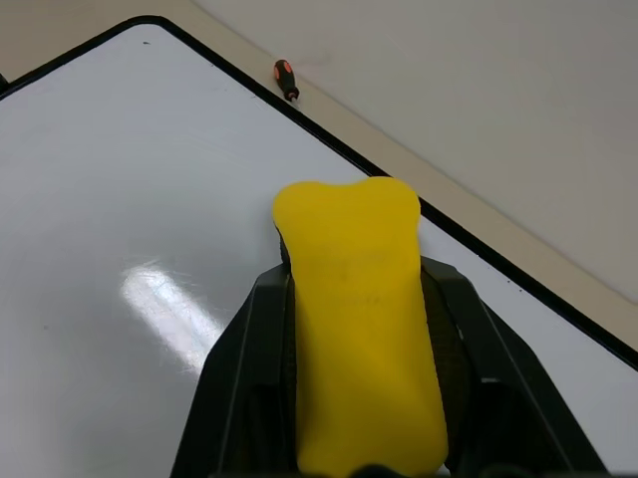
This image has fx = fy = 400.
Need depth of the eraser located at (360, 319) from the camera. In millimeters, please.
=> roughly 82 mm
If you measured straight from the eraser located at (360, 319) to the spot at (306, 133) with a ruler, what would you get (millimeters)?
=> roughly 72 mm
How far into the scene is the spot at (564, 321), counting from the camera (millimeters)?
=> roughly 105 mm
Of the spot at (306, 133) and the spot at (415, 321), which is a longer way from the camera?
=> the spot at (306, 133)
Straight-line distance, the spot at (564, 321) to the spot at (162, 37) (millimeters)?
=> roughly 160 mm
What's the depth of the spot at (162, 37) in this frame (millimeters)?
=> roughly 143 mm
